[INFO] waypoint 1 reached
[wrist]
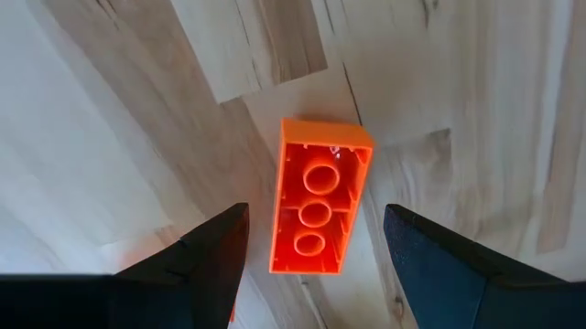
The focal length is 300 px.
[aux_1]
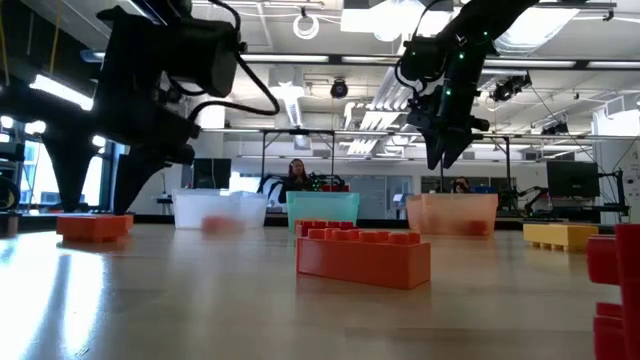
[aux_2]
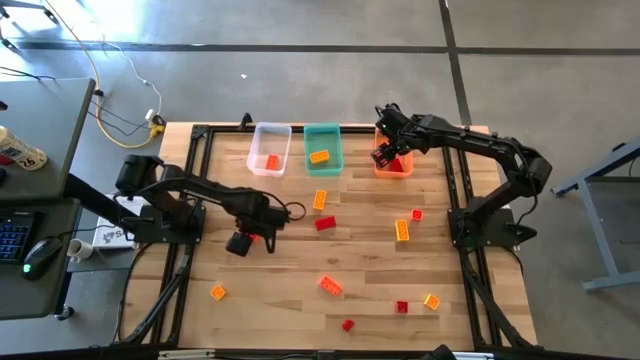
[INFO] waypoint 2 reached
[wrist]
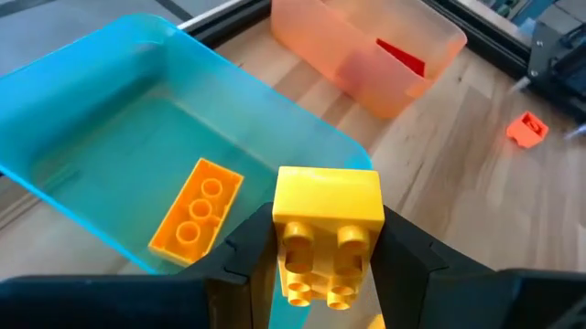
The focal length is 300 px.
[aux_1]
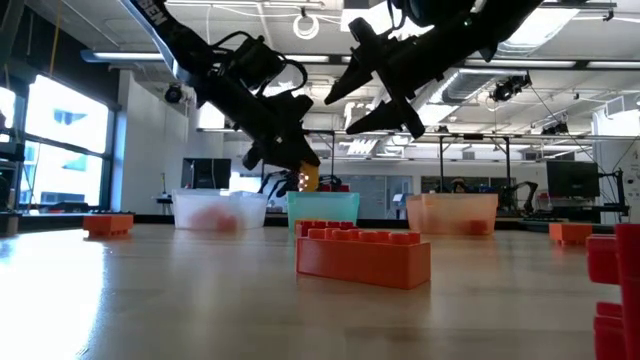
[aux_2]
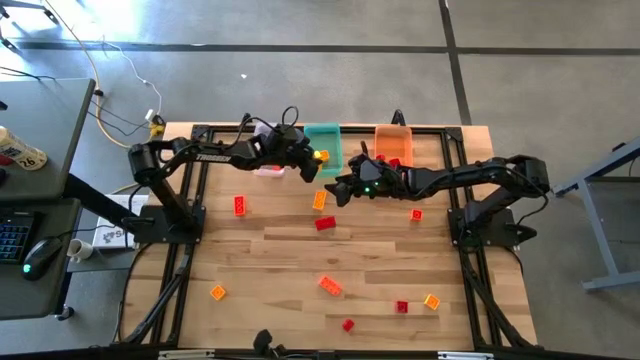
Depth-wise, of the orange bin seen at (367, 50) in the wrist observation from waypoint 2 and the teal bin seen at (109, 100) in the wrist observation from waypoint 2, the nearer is the teal bin.
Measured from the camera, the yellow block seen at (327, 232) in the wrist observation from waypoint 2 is 9 centimetres away.
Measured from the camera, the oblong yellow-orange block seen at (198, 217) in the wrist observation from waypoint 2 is 18 centimetres away.
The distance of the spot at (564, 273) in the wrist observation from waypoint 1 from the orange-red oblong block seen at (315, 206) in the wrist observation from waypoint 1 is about 17 centimetres.
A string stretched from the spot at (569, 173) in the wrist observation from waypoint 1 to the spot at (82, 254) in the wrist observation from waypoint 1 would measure 24 centimetres.
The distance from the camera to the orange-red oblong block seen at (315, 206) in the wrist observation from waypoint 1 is 12 centimetres.
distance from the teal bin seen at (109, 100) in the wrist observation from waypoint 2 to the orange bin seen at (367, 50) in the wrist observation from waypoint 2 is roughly 21 centimetres
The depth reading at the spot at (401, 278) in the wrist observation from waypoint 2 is 7 centimetres.
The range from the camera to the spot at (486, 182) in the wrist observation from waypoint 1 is 14 centimetres.
